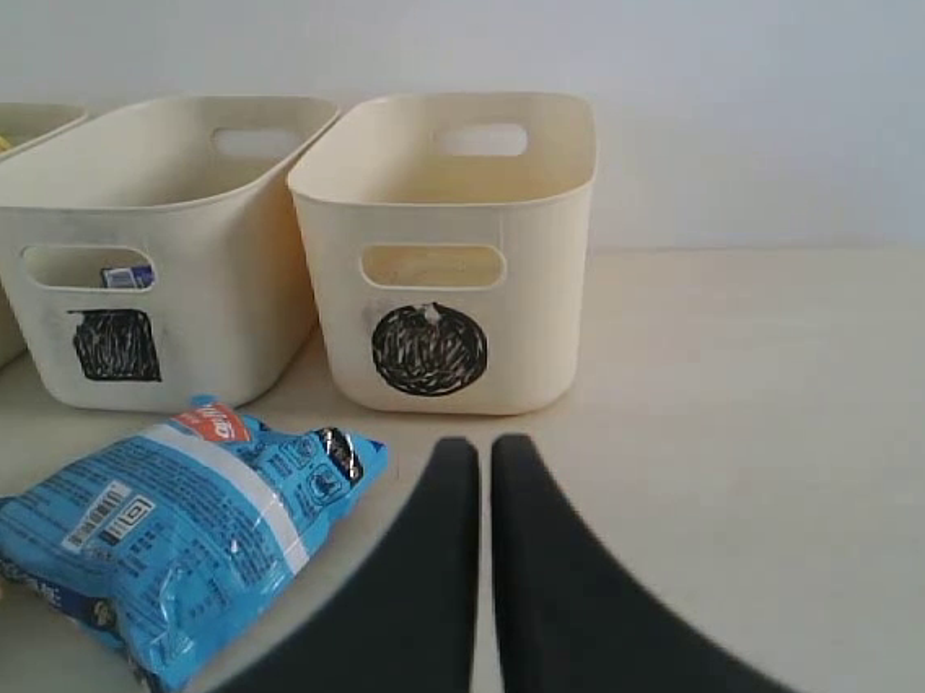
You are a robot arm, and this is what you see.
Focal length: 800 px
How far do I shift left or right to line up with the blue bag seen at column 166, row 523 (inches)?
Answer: Roughly 5.2 inches left for the blue bag seen at column 166, row 523.
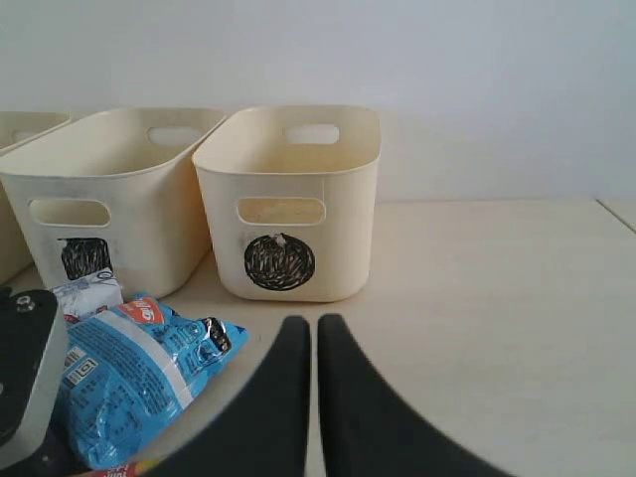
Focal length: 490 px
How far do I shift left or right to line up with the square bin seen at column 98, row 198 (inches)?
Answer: Roughly 7.3 inches left for the square bin seen at column 98, row 198.
